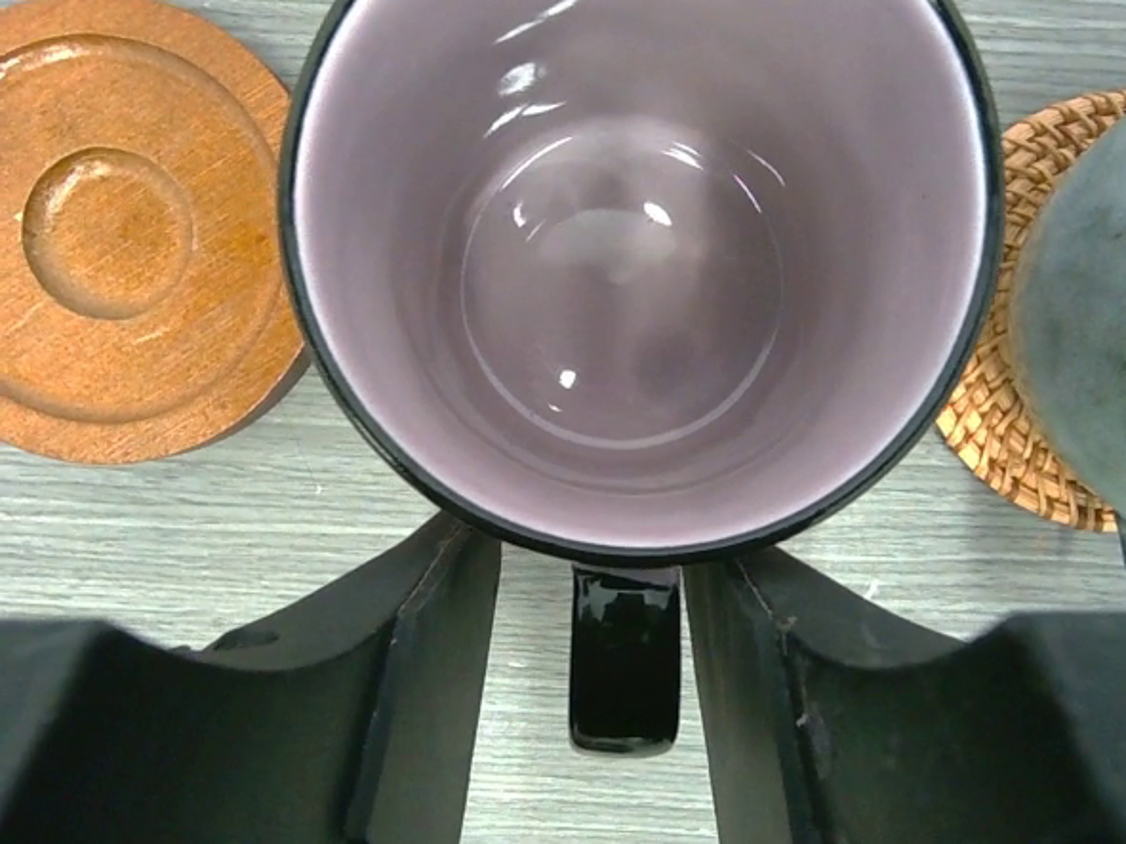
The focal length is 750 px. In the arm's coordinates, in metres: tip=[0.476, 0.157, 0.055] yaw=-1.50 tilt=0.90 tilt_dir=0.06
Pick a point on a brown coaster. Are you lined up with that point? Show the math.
Brown coaster: pixel (149, 336)
Spot straight below the gripper: (588, 502)
Error right in the image ≈ -0.105 m
Error up in the image ≈ 0.037 m
Image right, in the arm's axes = (cos(yaw), sin(yaw)) = (cos(-1.50), sin(-1.50)) = (0.071, -0.997)
Image up, in the arm's axes = (-sin(yaw), cos(yaw)) = (0.997, 0.071)
Move = error right * image right + error up * image up = -0.105 * (0.071, -0.997) + 0.037 * (0.997, 0.071) = (0.029, 0.107) m
Goal = tip + move = (0.476, 0.157) + (0.029, 0.107) = (0.505, 0.264) m
Distance to move = sqrt(0.029^2 + 0.107^2) = 0.111 m
Lined up (within 0.02 m)? 0.111 >= 0.02, so no
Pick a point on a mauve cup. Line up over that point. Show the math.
Mauve cup: pixel (641, 218)
Spot straight below the gripper: (588, 502)
Error right in the image ≈ 0.010 m
Error up in the image ≈ 0.055 m
Image right, in the arm's axes = (cos(yaw), sin(yaw)) = (cos(-1.50), sin(-1.50)) = (0.071, -0.997)
Image up, in the arm's axes = (-sin(yaw), cos(yaw)) = (0.997, 0.071)
Move = error right * image right + error up * image up = 0.010 * (0.071, -0.997) + 0.055 * (0.997, 0.071) = (0.056, -0.006) m
Goal = tip + move = (0.476, 0.157) + (0.056, -0.006) = (0.532, 0.151) m
Distance to move = sqrt(0.056^2 + (-0.006)^2) = 0.056 m
Lined up already (within 0.02 m)? 0.056 >= 0.02, so no
